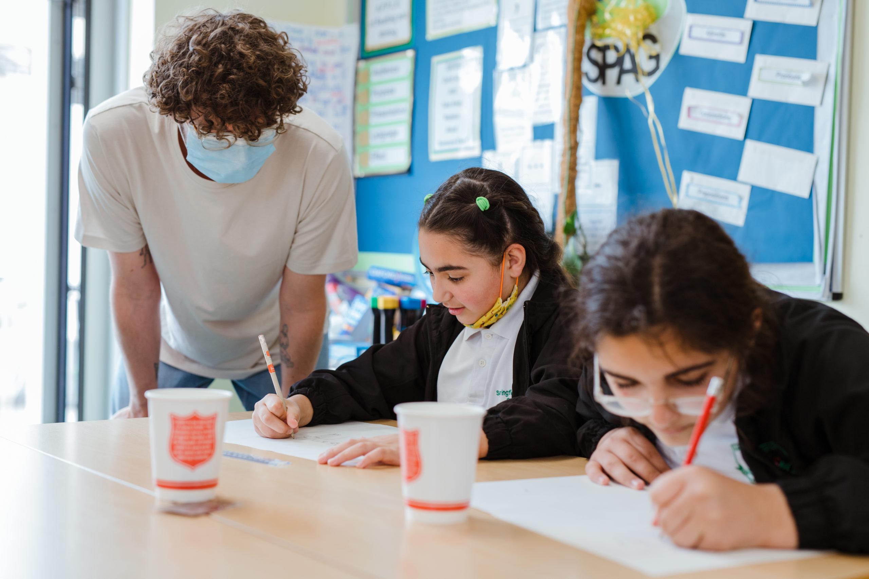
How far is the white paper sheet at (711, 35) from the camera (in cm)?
194.1
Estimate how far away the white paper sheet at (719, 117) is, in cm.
194.9
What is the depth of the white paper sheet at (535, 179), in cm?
240.6
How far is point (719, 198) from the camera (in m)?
1.942
